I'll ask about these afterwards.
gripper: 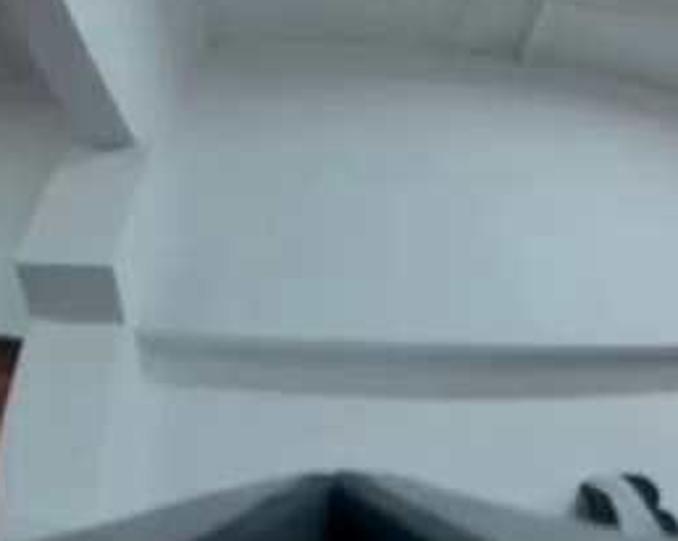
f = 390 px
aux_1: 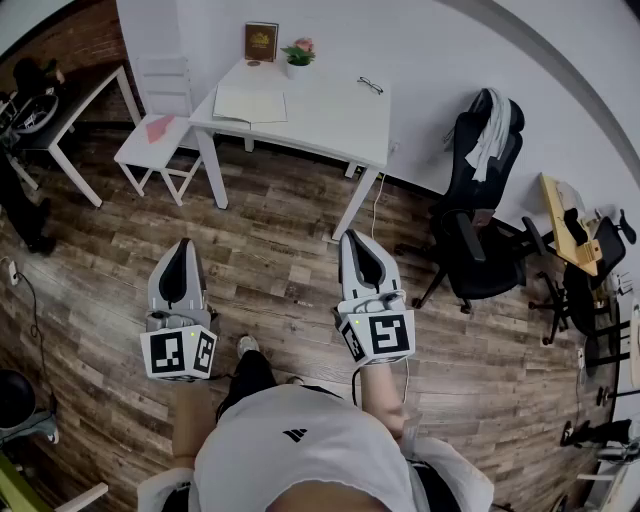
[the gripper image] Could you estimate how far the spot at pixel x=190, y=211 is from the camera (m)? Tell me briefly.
Estimated at 1.40 meters.
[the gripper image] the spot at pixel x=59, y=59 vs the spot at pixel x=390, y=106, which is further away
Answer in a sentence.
The more distant is the spot at pixel x=390, y=106.
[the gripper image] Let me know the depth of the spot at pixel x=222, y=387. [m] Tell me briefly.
About 1.26 meters.
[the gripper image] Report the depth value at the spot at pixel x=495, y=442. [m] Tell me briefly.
About 1.20 meters.
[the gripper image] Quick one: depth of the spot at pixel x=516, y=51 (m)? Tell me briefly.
About 1.89 meters from the camera.
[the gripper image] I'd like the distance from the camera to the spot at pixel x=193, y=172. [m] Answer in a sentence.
It's about 1.49 meters away.
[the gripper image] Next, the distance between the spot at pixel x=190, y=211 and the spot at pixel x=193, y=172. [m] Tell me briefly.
0.20 meters or so.
